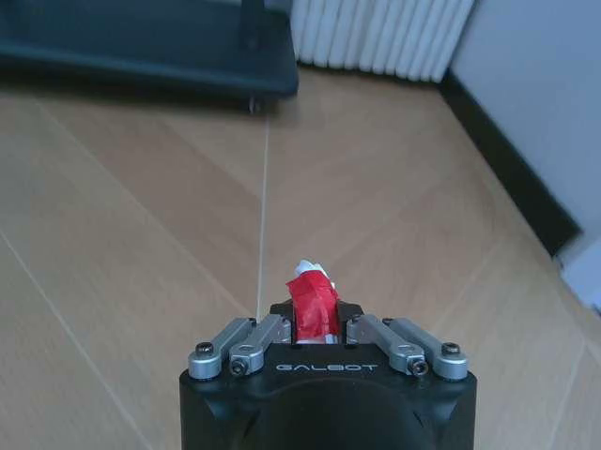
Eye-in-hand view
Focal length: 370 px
Query: If I'm looking through this camera, how far away is pixel (100,152)?
1: 151.7 inches
2: 78.7 inches
3: 40.8 inches
4: 21.1 inches
Result: 4: 21.1 inches
Query: If I'm looking through this camera, how far away is pixel (222,171)?
1: 21.9 inches
2: 30.8 inches
Result: 1: 21.9 inches
Query: If I'm looking through this camera, how far away is pixel (237,265)?
1: 3.6 inches
2: 17.2 inches
3: 7.8 inches
Result: 2: 17.2 inches
Query: If I'm looking through this camera, how far away is pixel (320,160)?
1: 36.2 inches
2: 24.5 inches
Result: 2: 24.5 inches
